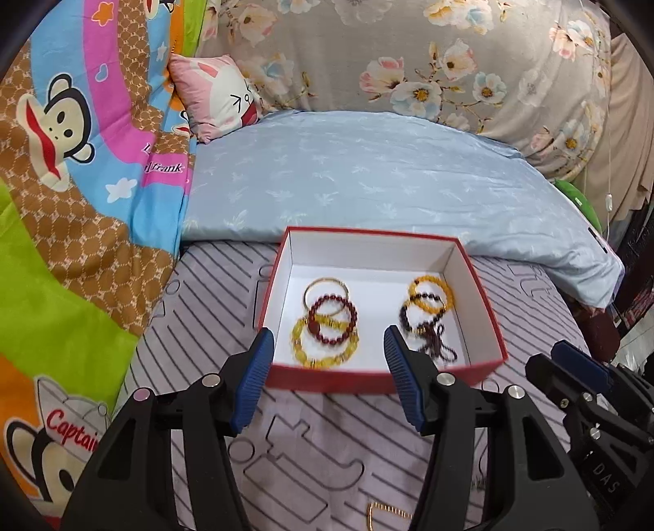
- The point at (373, 224) is how far from the camera?
- 37.0 centimeters.
- For this image, is the camera closer to the point at (155, 94) or not, when compared with the point at (337, 119)? Yes or no?
- Yes.
- Let me know the depth of the point at (137, 354).
- 22.5 centimeters.
- Tell me which of the point at (246, 190) and the point at (181, 288) is more distant from the lens.
- The point at (246, 190).
- What is the distance between the camera and the point at (138, 206)?
- 33.8 centimeters.
